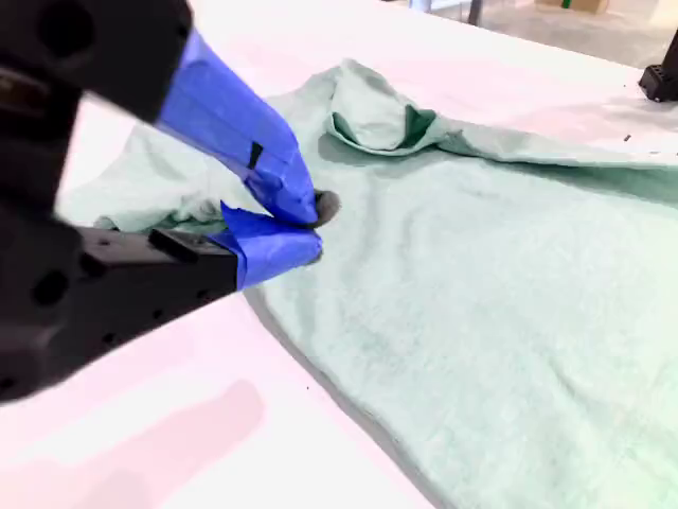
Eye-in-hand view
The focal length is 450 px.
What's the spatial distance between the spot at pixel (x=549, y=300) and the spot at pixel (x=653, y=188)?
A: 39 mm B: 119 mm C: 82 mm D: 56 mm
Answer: B
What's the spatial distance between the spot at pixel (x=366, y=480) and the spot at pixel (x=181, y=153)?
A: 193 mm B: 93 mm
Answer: A
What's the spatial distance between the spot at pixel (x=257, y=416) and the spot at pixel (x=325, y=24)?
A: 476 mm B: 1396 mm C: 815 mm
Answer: A
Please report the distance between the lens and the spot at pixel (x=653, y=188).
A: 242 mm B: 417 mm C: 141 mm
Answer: A
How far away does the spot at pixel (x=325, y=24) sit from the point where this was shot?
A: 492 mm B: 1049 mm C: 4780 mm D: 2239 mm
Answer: A
